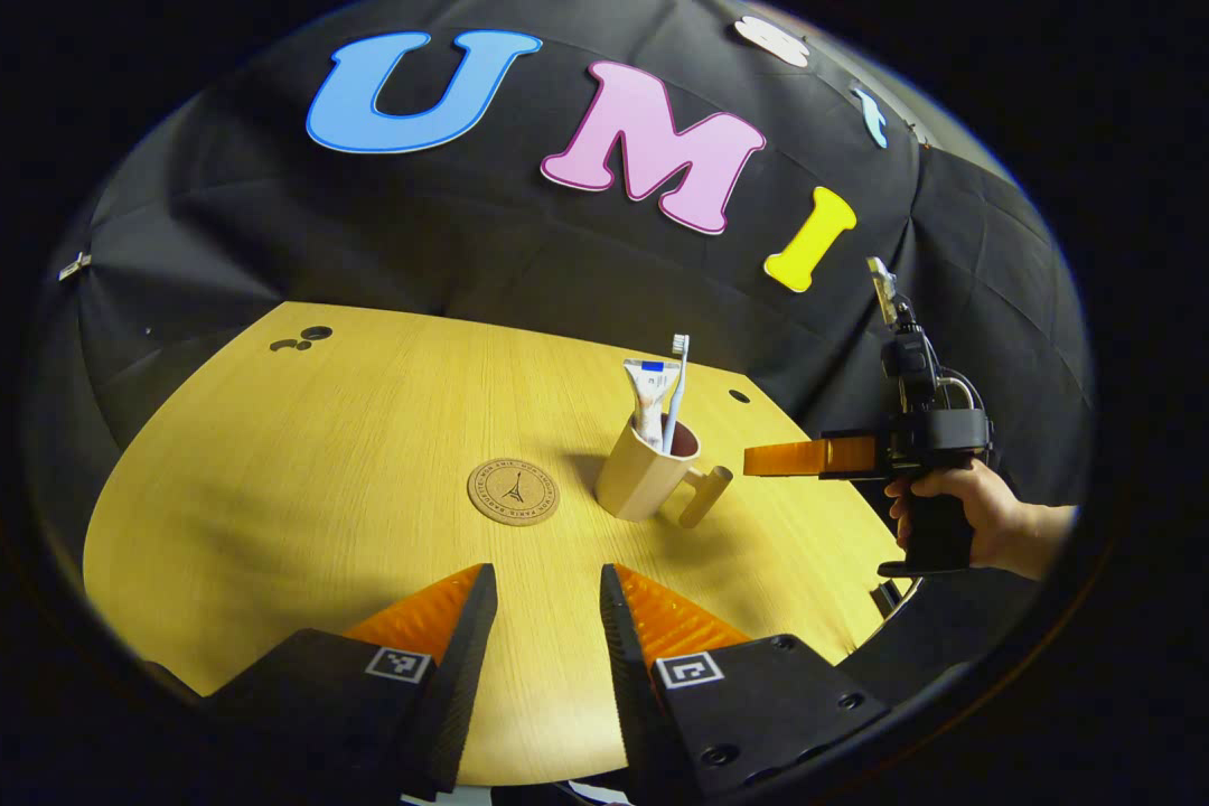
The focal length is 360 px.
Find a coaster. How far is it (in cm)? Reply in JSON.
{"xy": [513, 493], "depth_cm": 33.1}
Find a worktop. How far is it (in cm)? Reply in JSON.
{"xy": [311, 470], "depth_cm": 27.5}
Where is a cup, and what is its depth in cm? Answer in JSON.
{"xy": [640, 481], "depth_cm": 31.4}
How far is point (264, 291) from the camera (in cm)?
45.4
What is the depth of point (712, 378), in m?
0.731
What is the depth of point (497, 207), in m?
0.457
